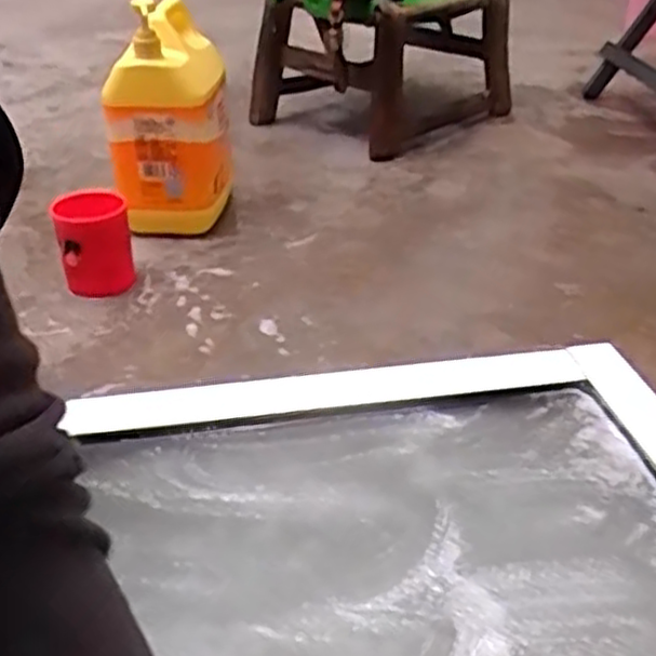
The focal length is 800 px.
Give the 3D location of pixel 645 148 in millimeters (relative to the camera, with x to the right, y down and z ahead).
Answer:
(545, -308, 1371)

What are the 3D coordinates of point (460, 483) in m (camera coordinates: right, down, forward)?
(0.111, 0.130, 0.668)

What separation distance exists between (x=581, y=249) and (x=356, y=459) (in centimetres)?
51.2

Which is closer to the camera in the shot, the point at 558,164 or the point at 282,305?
the point at 282,305

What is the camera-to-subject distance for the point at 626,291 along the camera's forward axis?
0.948m

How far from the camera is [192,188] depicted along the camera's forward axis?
1.095m

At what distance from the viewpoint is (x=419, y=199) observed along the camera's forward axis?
1223 mm

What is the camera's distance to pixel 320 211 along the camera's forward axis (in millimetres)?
1193

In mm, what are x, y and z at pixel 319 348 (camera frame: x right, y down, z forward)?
(-9, 22, 870)

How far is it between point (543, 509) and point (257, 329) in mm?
393

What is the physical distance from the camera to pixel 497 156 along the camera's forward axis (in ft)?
4.720

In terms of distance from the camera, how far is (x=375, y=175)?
1.303 metres

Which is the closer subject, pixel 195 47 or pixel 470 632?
pixel 470 632

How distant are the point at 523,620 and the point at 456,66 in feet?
4.609

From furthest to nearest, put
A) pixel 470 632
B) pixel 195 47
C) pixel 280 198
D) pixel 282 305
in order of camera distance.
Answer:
pixel 280 198, pixel 195 47, pixel 282 305, pixel 470 632

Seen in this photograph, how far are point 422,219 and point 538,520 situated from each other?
627 mm

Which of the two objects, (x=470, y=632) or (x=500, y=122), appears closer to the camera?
(x=470, y=632)

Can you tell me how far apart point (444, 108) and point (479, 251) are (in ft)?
1.908

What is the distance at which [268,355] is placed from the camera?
87.4 cm

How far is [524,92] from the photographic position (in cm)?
170.2

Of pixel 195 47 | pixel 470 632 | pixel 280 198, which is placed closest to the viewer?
pixel 470 632

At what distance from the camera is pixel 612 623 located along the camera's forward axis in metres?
0.547

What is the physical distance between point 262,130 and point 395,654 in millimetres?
1171
